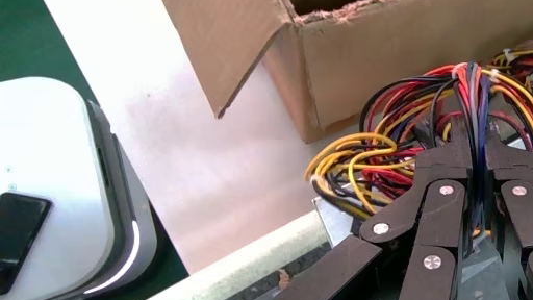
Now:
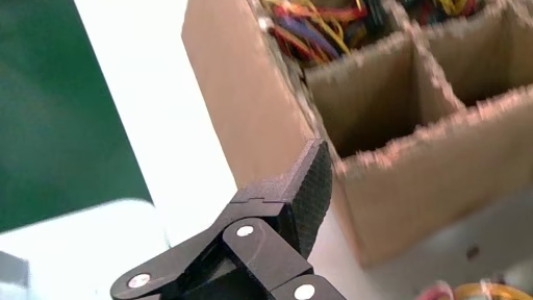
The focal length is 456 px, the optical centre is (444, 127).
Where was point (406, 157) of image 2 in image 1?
[361, 14]
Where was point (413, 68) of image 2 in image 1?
out of view
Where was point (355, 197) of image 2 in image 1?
[311, 50]
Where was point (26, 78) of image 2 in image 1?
out of view
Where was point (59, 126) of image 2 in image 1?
out of view
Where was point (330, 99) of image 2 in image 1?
out of view
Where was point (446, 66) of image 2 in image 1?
out of view
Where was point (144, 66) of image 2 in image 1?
out of view
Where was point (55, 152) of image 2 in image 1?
out of view
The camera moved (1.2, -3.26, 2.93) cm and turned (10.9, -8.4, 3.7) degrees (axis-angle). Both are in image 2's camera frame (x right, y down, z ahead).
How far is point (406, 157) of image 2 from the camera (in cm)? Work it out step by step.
Match in image 1: (361, 14)
Lens distortion: small
With the camera's turn undone = (361, 14) rotated by (-10.9, 8.4, -3.7) degrees = (426, 107)
Disparity in y = 107 − 157 = -50 px
Pixels from centre = 107 − 127 = -20 px
Depth = (focal length × move down − pixels from centre × move ahead) ÷ disparity = (456 × (-3.26) − (-20) × 2.93) ÷ (-50) = (-1486.56 − (-58.6)) ÷ (-50) = -1427.96 ÷ (-50) = 28.6 cm
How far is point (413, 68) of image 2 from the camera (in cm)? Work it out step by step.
Match in image 1: out of view, so can't triangulate
Depth by eye ≈ 37.2 cm
